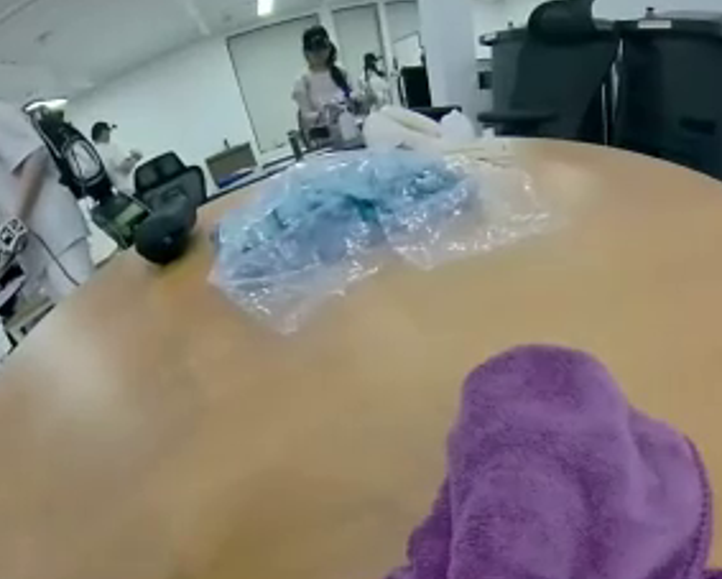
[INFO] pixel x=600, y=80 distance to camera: 109.5 cm.
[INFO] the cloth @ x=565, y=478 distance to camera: 8.4 cm.
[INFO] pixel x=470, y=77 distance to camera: 218.2 cm.
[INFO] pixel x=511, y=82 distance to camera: 165.5 cm.
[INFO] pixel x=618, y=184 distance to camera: 35.8 cm.
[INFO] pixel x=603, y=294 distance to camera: 19.9 cm.
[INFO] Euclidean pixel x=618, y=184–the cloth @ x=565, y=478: 38.5 cm.
